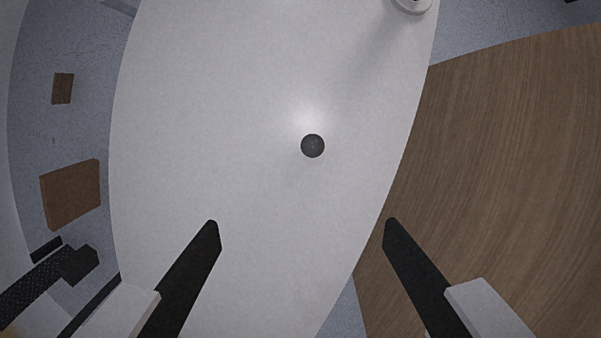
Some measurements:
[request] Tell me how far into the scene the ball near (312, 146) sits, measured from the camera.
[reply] 34.8 centimeters
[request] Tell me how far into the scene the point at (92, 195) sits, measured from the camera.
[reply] 124.2 centimeters
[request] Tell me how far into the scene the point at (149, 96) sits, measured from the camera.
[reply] 37.3 centimeters
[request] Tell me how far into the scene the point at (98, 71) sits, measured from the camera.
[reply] 110.2 centimeters
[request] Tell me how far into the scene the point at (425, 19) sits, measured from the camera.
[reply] 32.0 centimeters
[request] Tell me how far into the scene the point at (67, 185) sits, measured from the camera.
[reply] 96.3 centimeters
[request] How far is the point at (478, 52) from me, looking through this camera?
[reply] 57.3 centimeters
